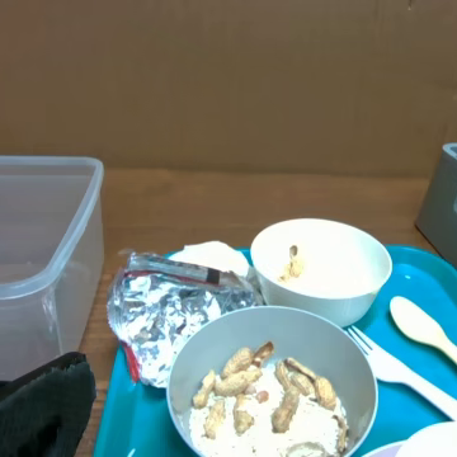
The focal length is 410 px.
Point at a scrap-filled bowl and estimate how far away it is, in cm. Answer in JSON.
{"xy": [307, 340], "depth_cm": 28.5}
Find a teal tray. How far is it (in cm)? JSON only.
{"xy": [139, 430], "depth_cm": 25.1}
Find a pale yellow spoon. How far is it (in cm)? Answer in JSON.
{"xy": [414, 323], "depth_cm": 34.0}
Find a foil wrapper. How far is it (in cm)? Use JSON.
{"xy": [169, 296], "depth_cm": 28.9}
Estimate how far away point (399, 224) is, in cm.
52.3
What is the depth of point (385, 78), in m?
0.573
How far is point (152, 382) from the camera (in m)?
0.272
